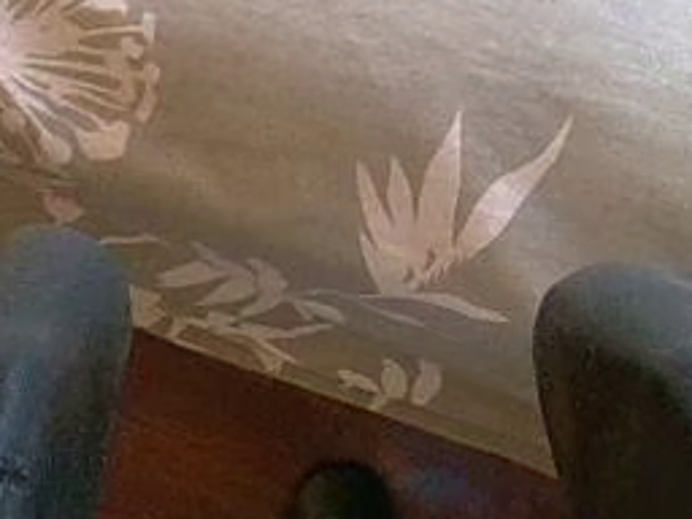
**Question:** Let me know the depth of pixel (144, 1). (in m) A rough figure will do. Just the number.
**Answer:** 0.27

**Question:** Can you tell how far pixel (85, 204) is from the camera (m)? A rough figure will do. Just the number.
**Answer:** 0.30

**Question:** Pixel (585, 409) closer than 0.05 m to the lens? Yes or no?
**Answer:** No

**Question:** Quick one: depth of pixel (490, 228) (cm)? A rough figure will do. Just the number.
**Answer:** 28

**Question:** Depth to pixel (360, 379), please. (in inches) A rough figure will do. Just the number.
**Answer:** 14

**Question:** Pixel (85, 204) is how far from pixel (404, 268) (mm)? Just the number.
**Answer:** 92

